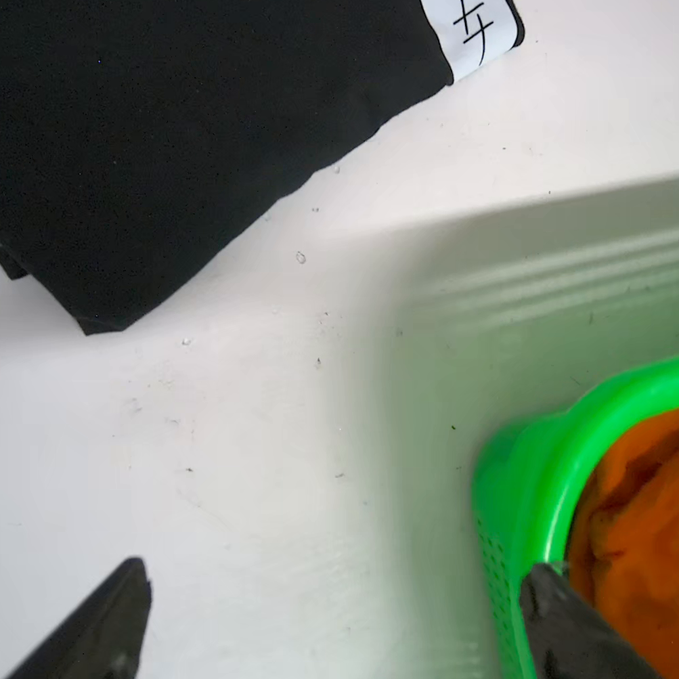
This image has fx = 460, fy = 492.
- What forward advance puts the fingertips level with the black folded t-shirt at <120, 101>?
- 0.14 metres.
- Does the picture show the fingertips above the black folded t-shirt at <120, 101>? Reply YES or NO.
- NO.
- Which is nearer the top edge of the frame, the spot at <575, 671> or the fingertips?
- The fingertips.
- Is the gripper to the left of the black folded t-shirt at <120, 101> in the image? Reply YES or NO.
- NO.
